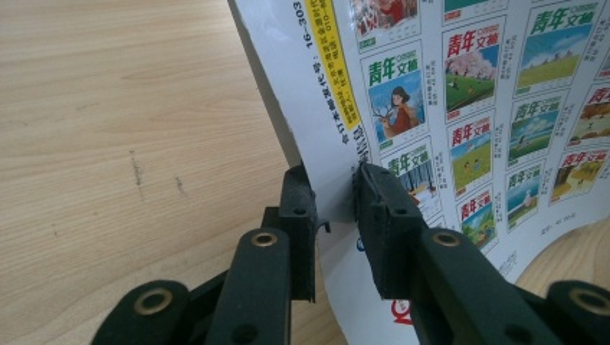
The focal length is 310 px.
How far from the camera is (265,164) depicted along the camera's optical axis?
0.207m

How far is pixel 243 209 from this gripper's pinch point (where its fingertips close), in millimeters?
84

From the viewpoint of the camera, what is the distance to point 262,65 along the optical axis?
2.89 inches

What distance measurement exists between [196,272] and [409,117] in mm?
123

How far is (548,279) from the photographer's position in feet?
0.590

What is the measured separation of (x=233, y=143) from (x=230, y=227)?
0.066 metres

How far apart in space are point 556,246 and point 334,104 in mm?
194

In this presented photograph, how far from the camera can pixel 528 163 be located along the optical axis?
171mm

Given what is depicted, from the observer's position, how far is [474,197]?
163 millimetres

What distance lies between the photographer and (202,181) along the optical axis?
191mm

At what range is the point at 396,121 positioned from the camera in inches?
4.26

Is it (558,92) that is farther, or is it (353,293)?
(558,92)

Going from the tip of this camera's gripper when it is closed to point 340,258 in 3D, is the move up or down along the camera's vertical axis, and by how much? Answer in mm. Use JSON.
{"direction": "down", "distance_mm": 22}

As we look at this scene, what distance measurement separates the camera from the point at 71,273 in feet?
0.483

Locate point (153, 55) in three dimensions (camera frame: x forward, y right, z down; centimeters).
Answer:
(26.6, -13.1, -10.1)

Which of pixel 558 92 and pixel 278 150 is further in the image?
pixel 278 150

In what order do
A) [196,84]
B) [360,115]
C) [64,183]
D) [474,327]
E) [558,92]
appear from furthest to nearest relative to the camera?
[196,84] → [64,183] → [558,92] → [360,115] → [474,327]

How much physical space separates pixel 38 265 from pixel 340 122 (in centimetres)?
16.0

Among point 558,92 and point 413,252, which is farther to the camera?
point 558,92

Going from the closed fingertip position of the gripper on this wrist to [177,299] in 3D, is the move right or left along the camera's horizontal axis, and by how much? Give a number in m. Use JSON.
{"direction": "left", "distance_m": 0.033}

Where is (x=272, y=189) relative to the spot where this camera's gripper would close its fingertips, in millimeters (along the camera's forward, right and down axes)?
(82, -30, 3)

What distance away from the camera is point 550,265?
0.186 meters

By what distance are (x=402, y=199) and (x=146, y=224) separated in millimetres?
143

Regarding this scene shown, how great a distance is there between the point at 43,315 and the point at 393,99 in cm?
17.0

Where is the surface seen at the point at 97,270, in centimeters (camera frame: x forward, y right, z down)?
(15.0, -10.1, 4.7)

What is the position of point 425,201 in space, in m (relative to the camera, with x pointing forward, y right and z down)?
(0.143, 0.055, 0.013)

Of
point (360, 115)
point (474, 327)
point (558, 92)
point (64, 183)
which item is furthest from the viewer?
point (64, 183)
